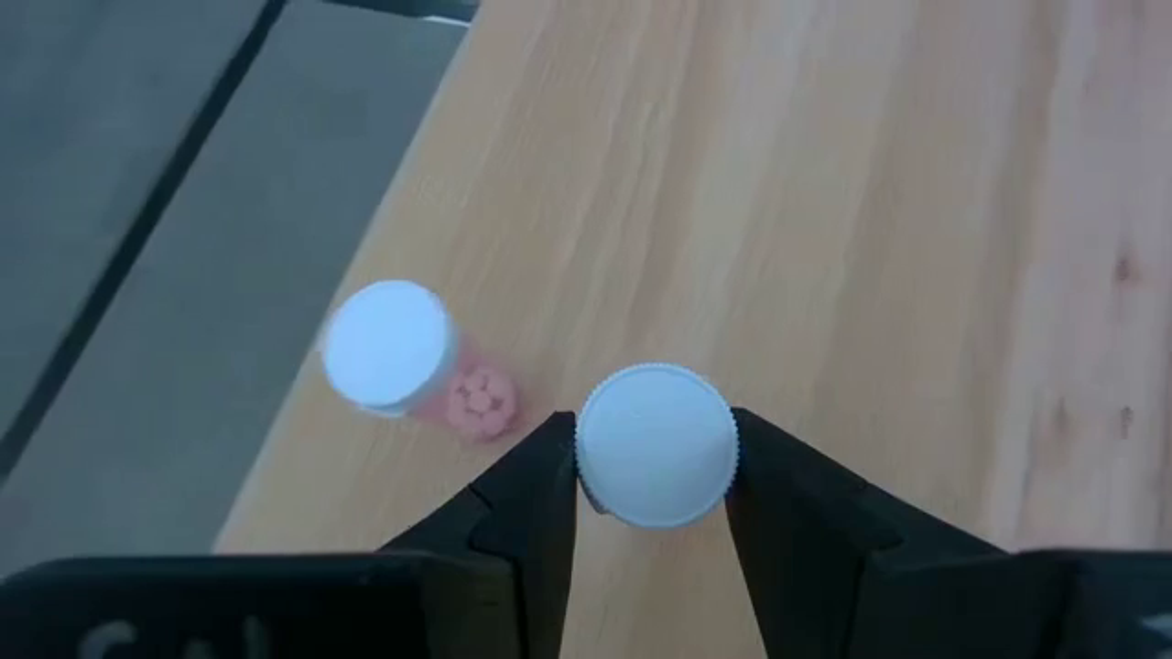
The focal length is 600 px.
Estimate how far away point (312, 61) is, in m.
1.492
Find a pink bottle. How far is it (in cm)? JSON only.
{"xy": [409, 367], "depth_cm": 11.5}
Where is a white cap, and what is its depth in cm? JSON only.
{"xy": [656, 423], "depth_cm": 9.3}
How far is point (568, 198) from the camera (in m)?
0.188
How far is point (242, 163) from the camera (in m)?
1.437
